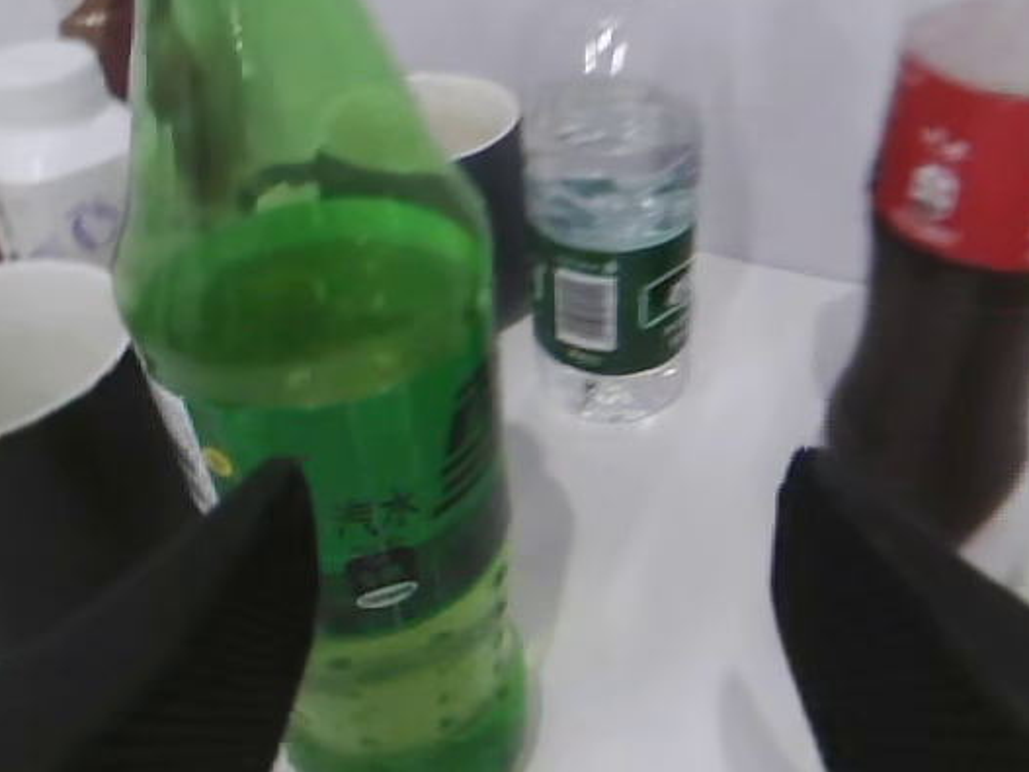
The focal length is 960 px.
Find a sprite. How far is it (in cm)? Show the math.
Position in the image: (323, 389)
Edges: (152, 378), (492, 347)
Size in the image = √((492 - 152)² + (378 - 347)²) = 341 px
True size ≈ 5.2 cm
Distance = focal length × true size / size in the image = 960 × 5.2 / 341 = 14.6 cm
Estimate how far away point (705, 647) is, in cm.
27.0
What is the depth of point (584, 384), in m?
0.332
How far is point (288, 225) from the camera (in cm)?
13.4
